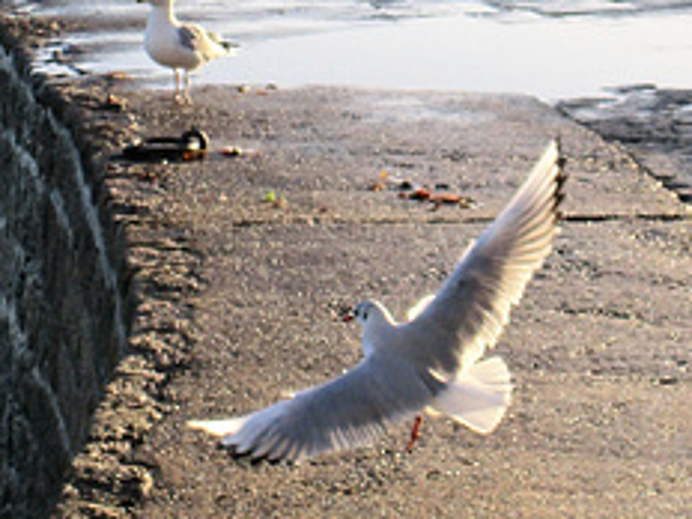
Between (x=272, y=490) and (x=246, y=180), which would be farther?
(x=246, y=180)

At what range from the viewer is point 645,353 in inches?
237

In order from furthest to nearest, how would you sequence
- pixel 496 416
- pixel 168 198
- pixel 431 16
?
pixel 431 16, pixel 168 198, pixel 496 416

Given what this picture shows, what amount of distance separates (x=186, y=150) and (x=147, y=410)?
2653 millimetres

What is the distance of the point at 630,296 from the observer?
21.3 feet

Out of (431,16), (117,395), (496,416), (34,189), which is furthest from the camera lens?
(431,16)

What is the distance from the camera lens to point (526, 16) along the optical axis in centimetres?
1155

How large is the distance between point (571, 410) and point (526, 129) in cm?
335

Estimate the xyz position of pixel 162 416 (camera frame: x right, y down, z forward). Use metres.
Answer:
(-0.47, 0.40, 5.48)

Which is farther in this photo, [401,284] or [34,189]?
[34,189]

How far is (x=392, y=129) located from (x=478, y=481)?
12.5 feet

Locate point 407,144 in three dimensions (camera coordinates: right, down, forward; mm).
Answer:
(240, -451, 8485)

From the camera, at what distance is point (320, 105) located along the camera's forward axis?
361 inches

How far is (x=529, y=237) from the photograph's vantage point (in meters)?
4.90

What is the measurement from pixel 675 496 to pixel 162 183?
10.4 ft

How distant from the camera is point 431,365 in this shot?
471 cm

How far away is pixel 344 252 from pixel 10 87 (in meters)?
3.28

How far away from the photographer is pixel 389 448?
5.32 meters

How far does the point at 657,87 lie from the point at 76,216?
9.72ft

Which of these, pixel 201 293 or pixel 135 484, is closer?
pixel 135 484

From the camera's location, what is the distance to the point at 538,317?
20.6ft

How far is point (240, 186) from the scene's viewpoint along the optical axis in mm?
7780

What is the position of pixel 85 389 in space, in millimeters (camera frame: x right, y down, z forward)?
(-897, 446, 7386)
